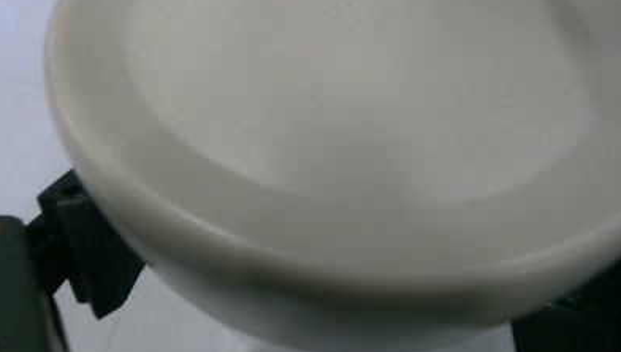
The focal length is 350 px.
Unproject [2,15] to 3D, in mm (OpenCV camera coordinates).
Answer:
(-261, -136, 283)

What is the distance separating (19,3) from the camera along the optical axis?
0.957 ft

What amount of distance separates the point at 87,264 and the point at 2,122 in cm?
22.7

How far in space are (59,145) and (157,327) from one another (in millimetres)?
140

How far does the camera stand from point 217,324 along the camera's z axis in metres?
0.17

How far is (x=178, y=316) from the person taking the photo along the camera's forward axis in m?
0.17

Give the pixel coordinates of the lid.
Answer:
[349, 116]

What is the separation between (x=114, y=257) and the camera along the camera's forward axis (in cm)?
7.9

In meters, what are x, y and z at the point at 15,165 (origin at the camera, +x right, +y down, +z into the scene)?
(-0.185, -0.007, 0.210)

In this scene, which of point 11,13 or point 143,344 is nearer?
point 143,344

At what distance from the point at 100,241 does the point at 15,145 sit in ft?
0.68

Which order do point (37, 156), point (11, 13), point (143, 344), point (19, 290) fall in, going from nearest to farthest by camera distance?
point (19, 290) → point (143, 344) → point (37, 156) → point (11, 13)

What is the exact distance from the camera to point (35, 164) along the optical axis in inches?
8.36

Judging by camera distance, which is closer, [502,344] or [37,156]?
[502,344]

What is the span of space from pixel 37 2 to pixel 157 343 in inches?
12.41

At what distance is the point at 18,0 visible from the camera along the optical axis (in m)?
0.29

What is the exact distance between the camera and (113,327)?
0.554 ft

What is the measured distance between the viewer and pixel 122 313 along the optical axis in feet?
0.57
